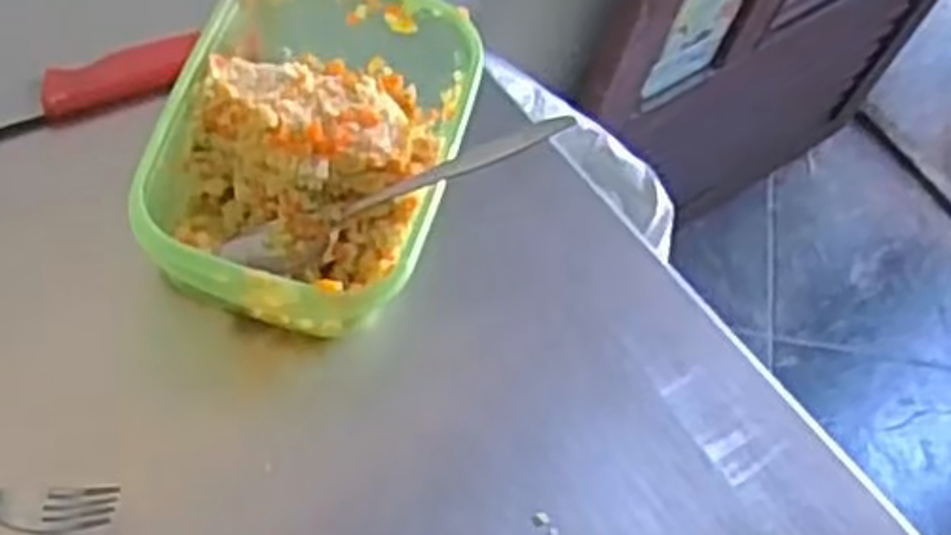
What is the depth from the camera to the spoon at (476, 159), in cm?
56.0
